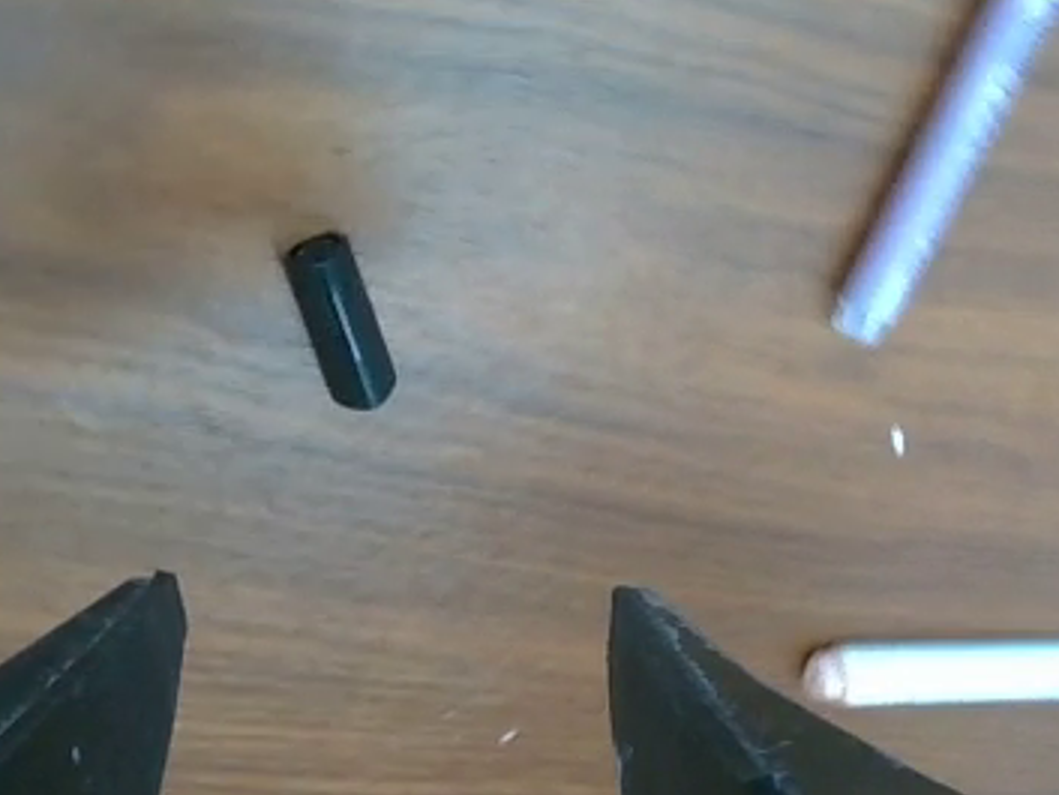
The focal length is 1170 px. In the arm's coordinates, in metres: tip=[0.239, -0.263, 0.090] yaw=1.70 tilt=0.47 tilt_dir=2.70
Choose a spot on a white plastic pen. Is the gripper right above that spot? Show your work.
White plastic pen: at (850, 673)
Going straight down, the gripper lands at: (293, 372)
Offset right in the picture ≈ 0.128 m
Offset up in the picture ≈ -0.090 m
Picture right, in the arm's axes = (cos(yaw), sin(yaw)) = (cos(1.70), sin(1.70)) = (-0.129, 0.992)
Picture up, in the arm's axes = (-sin(yaw), cos(yaw)) = (-0.992, -0.129)
Move = offset right * picture right + offset up * picture up = 0.128 * (-0.129, 0.992) + (-0.090) * (-0.992, -0.129) = (0.073, 0.139) m
Target = tip + move = (0.239, -0.263) + (0.073, 0.139) = (0.312, -0.124) m
Length of the move = sqrt(0.073^2 + 0.139^2) = 0.157 m
Lined up (within 0.02 m)? 0.157 >= 0.02, so no
